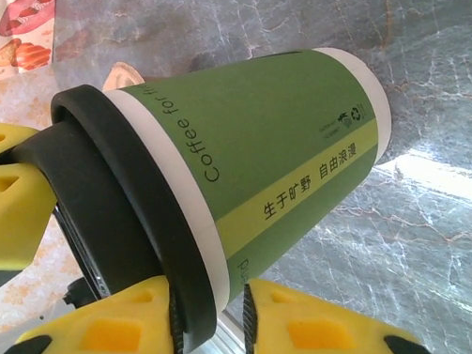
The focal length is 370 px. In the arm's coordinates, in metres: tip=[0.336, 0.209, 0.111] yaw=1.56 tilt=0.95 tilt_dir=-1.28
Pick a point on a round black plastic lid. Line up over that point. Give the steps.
Round black plastic lid: pixel (129, 208)
Where the gripper would land: (237, 283)
Error right in the image ≈ -0.020 m
Error up in the image ≈ 0.022 m
Image right, in the arm's axes = (cos(yaw), sin(yaw)) = (cos(1.56), sin(1.56)) = (0.011, 1.000)
Image up, in the arm's axes = (-sin(yaw), cos(yaw)) = (-1.000, 0.011)
Move = error right · image right + error up · image up = -0.020 · (0.011, 1.000) + 0.022 · (-1.000, 0.011) = (-0.022, -0.020) m
Goal = tip + move = (0.336, 0.209) + (-0.022, -0.020) = (0.314, 0.189) m
Distance to move = √((-0.022)² + (-0.020)²) = 0.030 m
Lined up before moving (within 0.02 m)? 0.030 ≥ 0.02, so no
